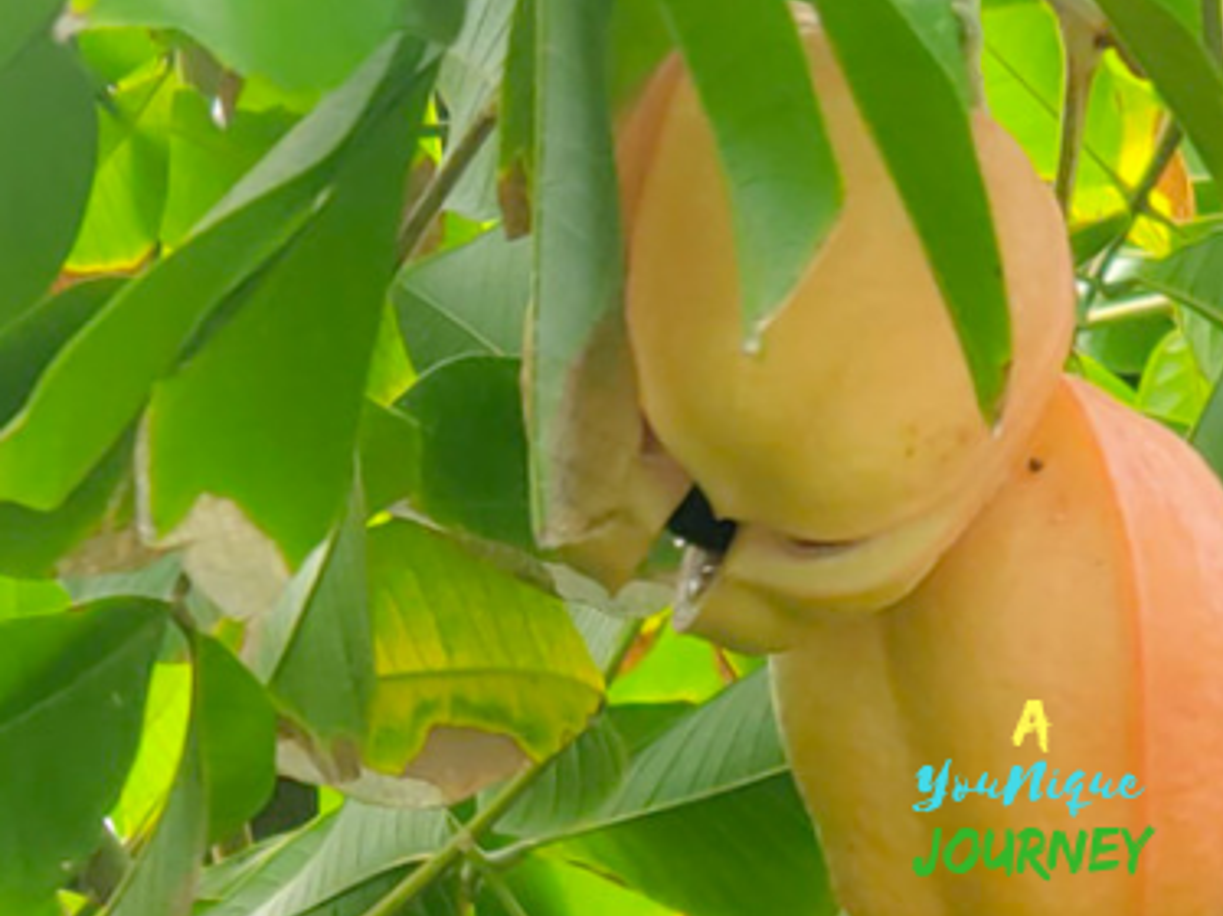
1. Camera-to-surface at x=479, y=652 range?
About 66.8 cm.
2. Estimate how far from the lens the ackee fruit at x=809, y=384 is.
About 47.2 cm.
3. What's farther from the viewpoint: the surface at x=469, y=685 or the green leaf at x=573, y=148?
The surface at x=469, y=685.
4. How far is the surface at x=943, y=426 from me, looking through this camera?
About 48.2 cm.
